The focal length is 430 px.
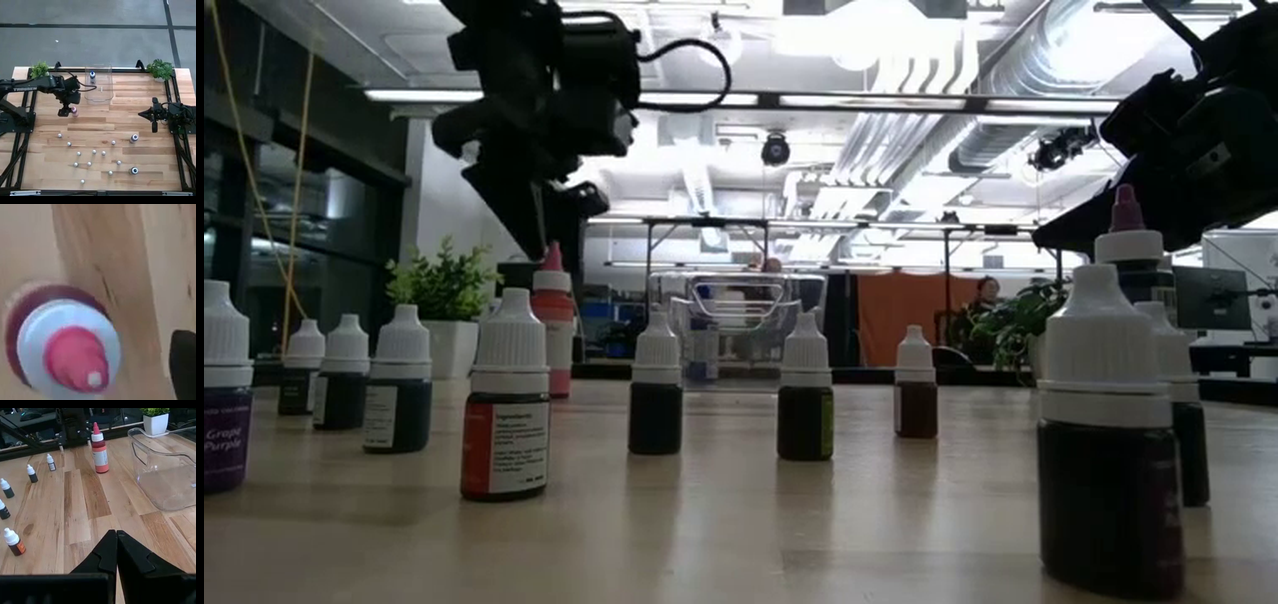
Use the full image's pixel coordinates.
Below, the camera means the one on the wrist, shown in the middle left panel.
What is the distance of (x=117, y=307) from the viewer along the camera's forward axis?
21.7cm

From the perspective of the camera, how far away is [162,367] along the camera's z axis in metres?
0.226

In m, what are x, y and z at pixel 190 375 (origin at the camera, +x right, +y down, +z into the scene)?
(0.020, 0.017, 0.102)

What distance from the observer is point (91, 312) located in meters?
0.119

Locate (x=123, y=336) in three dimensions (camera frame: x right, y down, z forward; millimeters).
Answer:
(12, 17, 219)

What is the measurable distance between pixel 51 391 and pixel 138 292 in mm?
114

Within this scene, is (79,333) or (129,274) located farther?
(129,274)

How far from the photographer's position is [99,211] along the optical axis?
0.211 metres

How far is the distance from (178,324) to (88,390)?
5.03 inches

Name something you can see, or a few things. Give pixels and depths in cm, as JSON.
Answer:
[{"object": "red-capped bottle", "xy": [59, 342], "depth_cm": 11.1}]

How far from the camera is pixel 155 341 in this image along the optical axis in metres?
0.224

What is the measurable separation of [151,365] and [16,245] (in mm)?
91

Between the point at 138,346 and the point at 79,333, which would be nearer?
the point at 79,333

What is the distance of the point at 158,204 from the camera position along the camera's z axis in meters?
0.218

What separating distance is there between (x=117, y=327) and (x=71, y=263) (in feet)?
0.129

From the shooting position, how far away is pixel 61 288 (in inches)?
8.22

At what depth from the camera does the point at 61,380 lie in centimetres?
10.9
